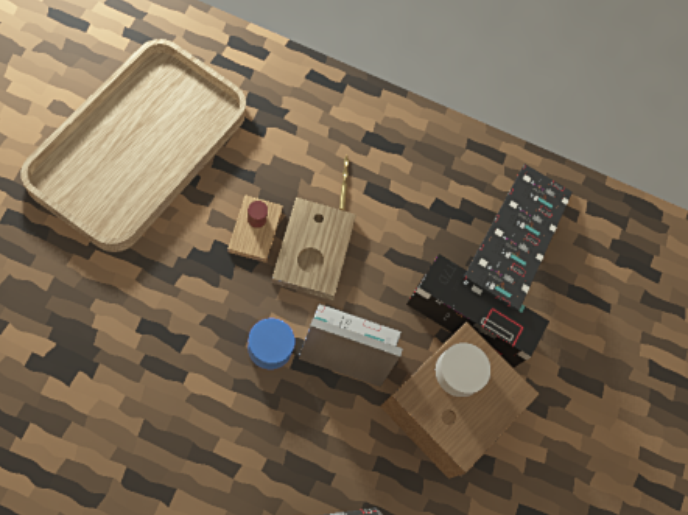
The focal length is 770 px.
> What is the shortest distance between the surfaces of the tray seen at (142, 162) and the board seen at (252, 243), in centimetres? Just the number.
6.0
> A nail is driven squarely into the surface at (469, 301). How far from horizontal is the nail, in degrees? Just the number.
90
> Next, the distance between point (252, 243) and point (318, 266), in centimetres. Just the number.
7.5
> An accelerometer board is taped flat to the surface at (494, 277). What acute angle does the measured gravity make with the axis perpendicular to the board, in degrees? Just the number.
17
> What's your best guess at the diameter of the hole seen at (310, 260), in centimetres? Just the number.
2.9
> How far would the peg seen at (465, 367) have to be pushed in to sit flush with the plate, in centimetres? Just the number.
2.1
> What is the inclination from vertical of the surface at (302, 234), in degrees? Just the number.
90
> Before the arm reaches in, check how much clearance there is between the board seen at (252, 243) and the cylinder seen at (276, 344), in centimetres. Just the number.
7.1
